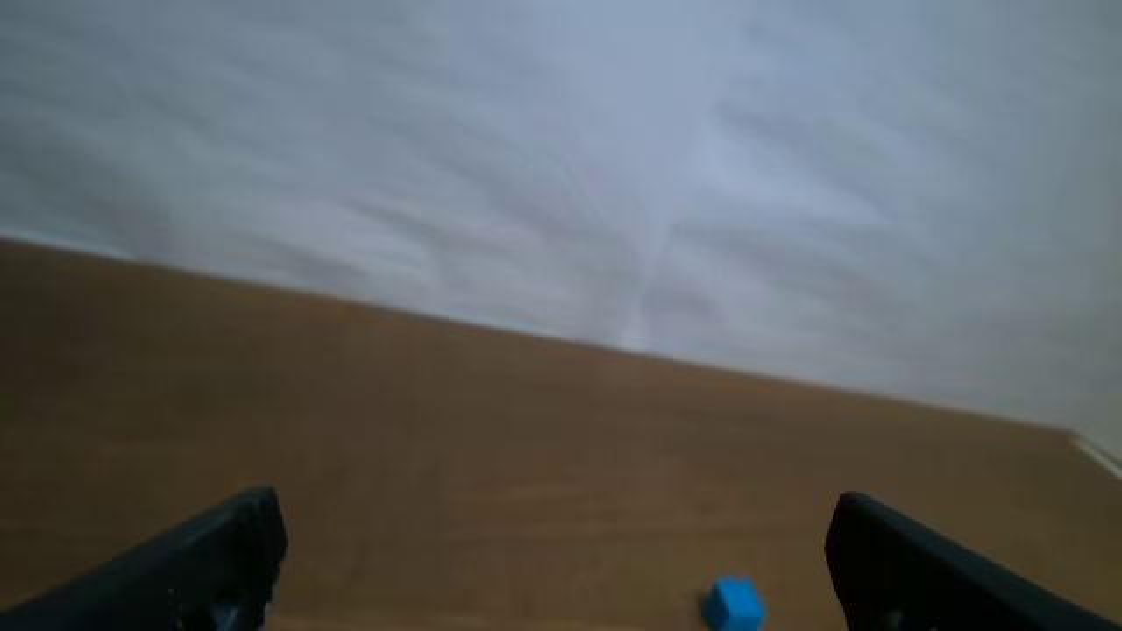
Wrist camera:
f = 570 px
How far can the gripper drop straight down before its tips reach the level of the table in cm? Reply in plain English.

To bring its tips level with the table, the hand must descend 23.8 centimeters.

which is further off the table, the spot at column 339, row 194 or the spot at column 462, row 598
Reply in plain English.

The one that's higher is the spot at column 339, row 194.

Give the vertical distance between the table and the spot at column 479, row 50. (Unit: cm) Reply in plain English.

The spot at column 479, row 50 is 29.1 centimeters above the table.

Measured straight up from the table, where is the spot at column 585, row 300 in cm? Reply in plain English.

Measured up from the table, the spot at column 585, row 300 is at 5.5 centimeters.

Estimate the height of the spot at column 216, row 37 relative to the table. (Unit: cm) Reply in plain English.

Measured up from the table, the spot at column 216, row 37 is at 23.8 centimeters.

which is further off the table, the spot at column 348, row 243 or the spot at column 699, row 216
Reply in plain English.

Of the spot at column 348, row 243 and the spot at column 699, row 216, the spot at column 699, row 216 is higher.

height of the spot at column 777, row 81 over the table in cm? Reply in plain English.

The spot at column 777, row 81 is 34.6 centimeters above the table.

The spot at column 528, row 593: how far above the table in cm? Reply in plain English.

Measured up from the table, the spot at column 528, row 593 is at 0.0 centimeters.

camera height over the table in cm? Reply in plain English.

The lens's height over the table is 30.9 centimeters.

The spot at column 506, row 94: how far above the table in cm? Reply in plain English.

Measured up from the table, the spot at column 506, row 94 is at 25.8 centimeters.

